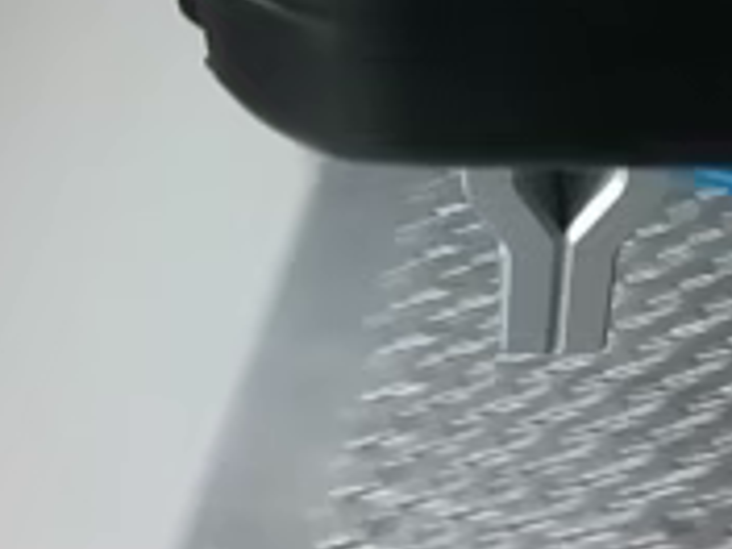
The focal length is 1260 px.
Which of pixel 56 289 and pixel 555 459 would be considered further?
pixel 56 289

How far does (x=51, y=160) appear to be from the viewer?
154.1 cm

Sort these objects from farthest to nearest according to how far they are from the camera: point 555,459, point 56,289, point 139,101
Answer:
point 139,101 > point 56,289 > point 555,459

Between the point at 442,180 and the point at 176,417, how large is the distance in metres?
0.842

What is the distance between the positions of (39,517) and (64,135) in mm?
495

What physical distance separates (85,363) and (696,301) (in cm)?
101.6

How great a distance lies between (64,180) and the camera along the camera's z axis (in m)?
1.518

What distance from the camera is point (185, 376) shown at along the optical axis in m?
1.320

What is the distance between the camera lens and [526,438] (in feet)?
1.432

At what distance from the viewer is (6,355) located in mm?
1403

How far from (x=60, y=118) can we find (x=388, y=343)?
1.185 meters

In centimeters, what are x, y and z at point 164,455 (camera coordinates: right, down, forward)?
(-20.0, 18.0, 127.9)

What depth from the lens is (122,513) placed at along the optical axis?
1.259 meters

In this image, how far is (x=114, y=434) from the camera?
1.308 m

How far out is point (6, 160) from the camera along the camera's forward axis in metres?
1.564

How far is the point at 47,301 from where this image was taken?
142.6 centimetres

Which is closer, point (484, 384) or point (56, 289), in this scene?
point (484, 384)

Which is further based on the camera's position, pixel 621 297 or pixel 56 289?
pixel 56 289

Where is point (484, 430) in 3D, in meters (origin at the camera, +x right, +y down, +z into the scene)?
(0.042, 0.055, 0.443)

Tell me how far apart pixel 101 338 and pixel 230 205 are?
0.201m

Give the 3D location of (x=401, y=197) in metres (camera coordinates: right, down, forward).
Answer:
(0.014, -0.031, 0.507)

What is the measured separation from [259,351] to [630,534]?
0.161 metres

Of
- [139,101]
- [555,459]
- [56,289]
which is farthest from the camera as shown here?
[139,101]
